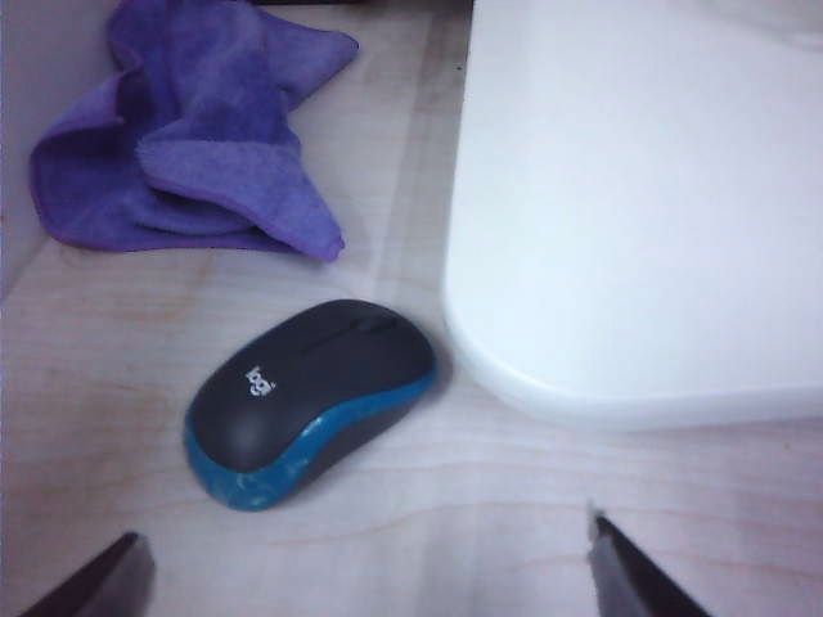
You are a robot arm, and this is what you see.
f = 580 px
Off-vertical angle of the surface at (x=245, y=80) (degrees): 56 deg
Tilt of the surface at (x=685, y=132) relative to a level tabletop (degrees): 0 deg
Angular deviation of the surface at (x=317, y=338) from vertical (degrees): 77 deg
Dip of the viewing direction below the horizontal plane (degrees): 49 deg
